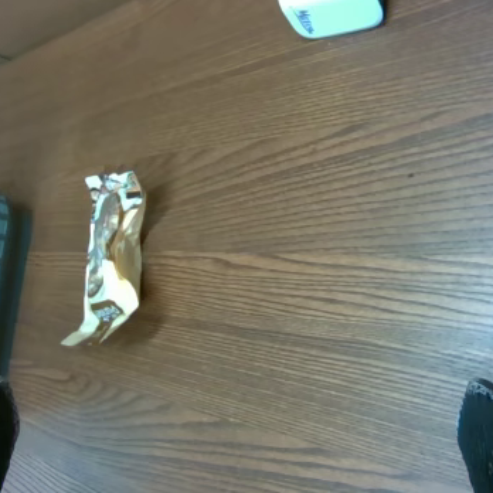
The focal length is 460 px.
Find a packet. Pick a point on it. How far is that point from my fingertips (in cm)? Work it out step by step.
Where the fingertips would meet: at (233, 404), depth: about 9.5 cm
Packet: at (118, 196), depth: about 54.0 cm
Ahead = object depth - fingertip depth = 54.0 - 9.5 = 44.5 cm
Right of the fingertips: about -13.7 cm
Down from the fingertips: about -8.1 cm
Straight-line distance = sqrt(ahead^2 + right^2 + down^2) = sqrt(44.5^2 + (-13.7)^2 + (-8.1)^2) = 47.3 cm
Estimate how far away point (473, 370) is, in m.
0.326
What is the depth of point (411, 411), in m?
0.345
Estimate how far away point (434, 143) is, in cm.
37.1
